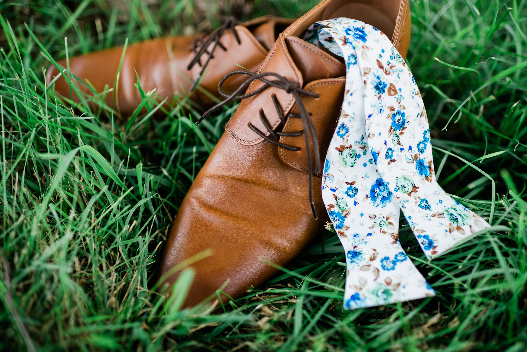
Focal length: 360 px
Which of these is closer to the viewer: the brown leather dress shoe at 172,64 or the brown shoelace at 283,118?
The brown shoelace.
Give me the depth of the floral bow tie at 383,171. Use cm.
24.3 centimeters.
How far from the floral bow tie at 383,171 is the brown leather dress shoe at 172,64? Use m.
0.208 meters.
